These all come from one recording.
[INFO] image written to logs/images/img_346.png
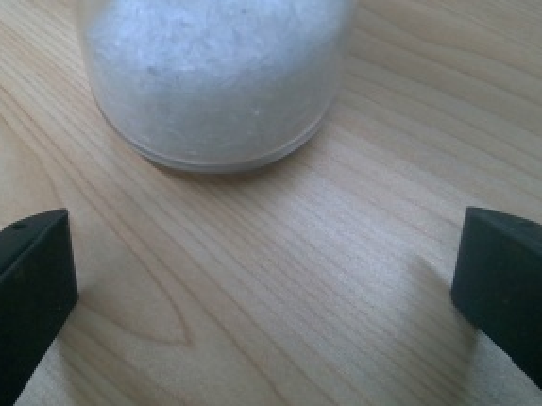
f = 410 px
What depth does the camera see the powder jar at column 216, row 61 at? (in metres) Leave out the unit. 0.097
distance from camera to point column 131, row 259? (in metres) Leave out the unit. 0.118
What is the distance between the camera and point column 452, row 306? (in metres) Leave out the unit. 0.123
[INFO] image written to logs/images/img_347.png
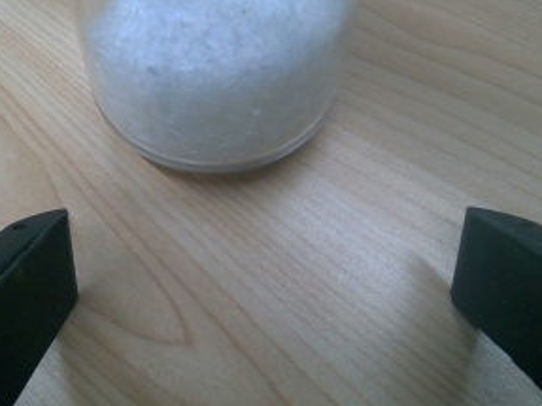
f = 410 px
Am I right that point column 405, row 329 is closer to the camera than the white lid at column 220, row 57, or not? No
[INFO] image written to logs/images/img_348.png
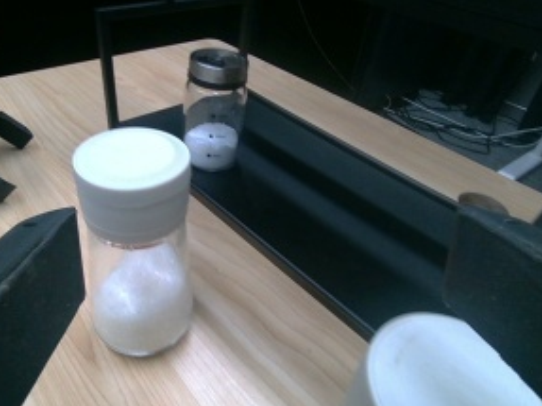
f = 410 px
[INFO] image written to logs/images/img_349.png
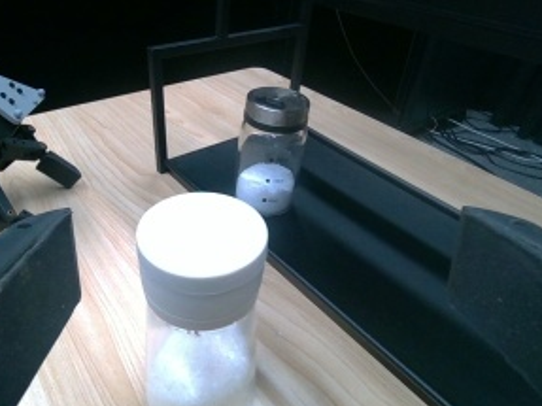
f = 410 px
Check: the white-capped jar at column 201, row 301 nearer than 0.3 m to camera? Yes
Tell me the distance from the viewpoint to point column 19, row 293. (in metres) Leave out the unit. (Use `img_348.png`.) 0.063
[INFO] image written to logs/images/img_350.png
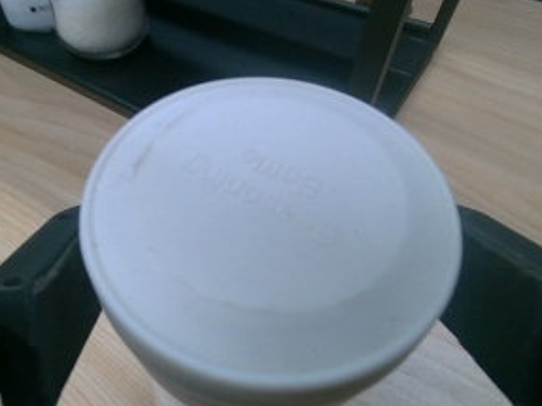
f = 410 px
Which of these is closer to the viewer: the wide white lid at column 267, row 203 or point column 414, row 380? wide white lid at column 267, row 203
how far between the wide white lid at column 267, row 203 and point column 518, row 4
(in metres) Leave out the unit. 0.438
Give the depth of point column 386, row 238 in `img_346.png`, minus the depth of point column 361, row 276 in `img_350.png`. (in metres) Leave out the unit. 0.066
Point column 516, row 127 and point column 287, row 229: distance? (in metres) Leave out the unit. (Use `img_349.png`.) 2.438
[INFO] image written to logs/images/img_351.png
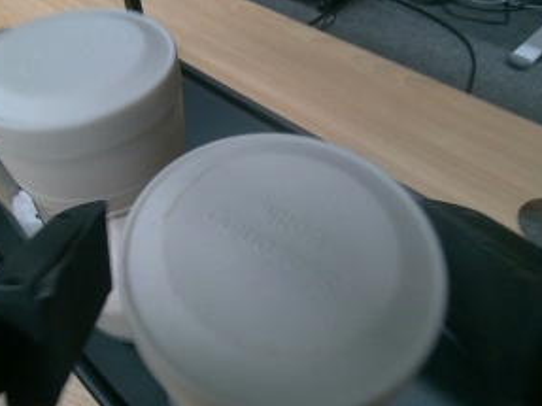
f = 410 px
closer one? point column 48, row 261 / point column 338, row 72 point column 48, row 261
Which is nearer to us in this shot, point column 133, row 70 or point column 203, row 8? point column 133, row 70
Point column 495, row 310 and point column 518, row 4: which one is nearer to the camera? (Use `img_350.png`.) point column 495, row 310
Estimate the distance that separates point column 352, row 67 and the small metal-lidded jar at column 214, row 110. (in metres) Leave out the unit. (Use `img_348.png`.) 1.741
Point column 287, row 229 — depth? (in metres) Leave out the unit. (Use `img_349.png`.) 0.353
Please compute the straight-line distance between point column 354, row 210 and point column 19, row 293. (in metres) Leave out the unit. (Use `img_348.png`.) 0.332
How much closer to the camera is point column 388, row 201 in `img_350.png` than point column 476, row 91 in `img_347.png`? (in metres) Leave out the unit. 0.091
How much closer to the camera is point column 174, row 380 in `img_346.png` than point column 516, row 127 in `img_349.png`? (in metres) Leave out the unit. 2.266
